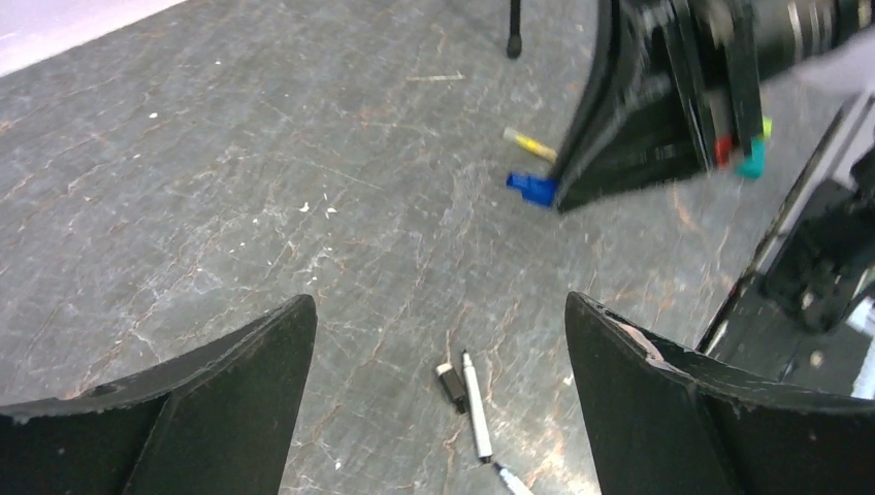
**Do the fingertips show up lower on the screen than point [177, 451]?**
no

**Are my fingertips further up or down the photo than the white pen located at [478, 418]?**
up

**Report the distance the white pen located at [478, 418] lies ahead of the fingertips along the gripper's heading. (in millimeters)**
approx. 34 millimeters

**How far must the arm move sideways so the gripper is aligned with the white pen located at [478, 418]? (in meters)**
right: 0.028 meters

